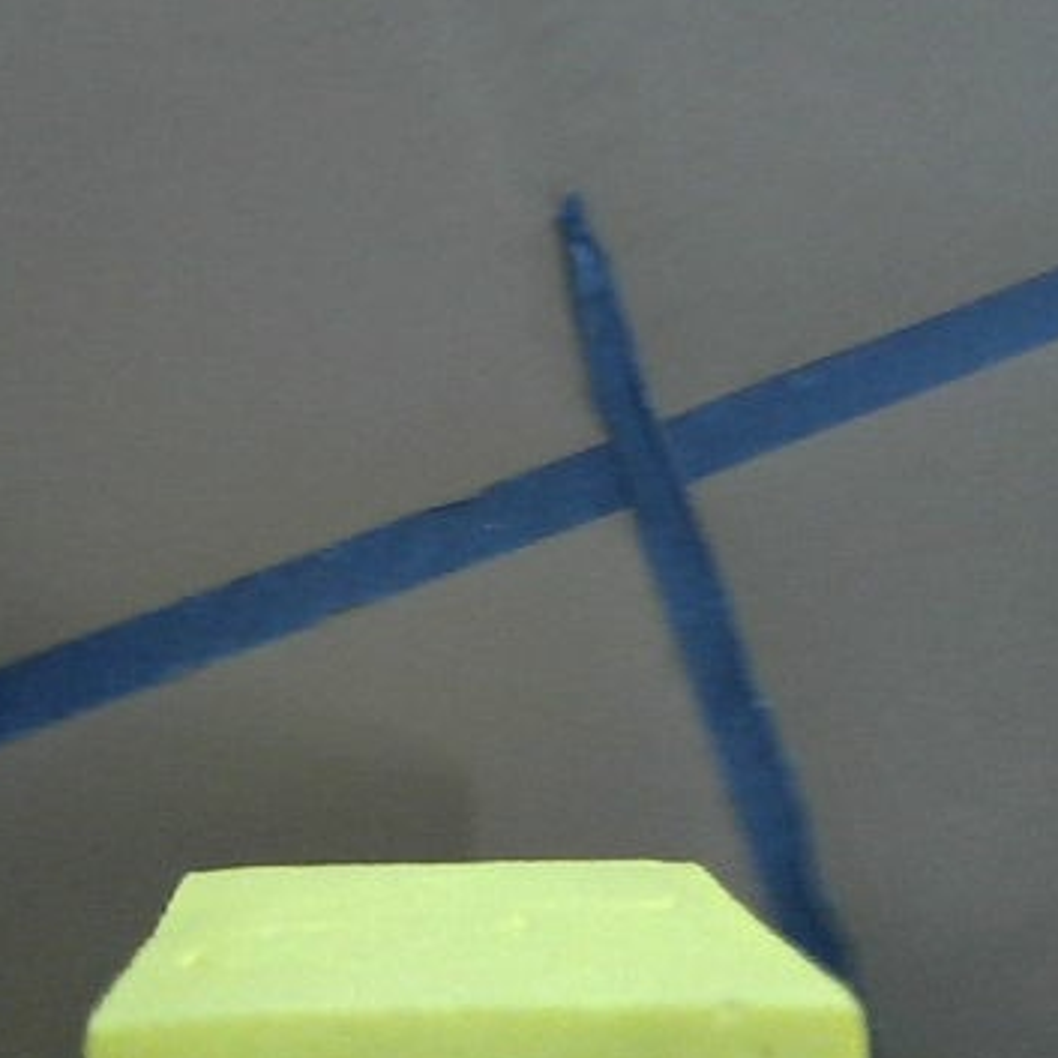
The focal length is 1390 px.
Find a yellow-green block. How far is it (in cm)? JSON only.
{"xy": [235, 978], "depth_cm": 12.7}
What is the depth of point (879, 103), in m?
0.21
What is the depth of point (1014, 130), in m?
0.21
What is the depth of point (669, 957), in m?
0.13
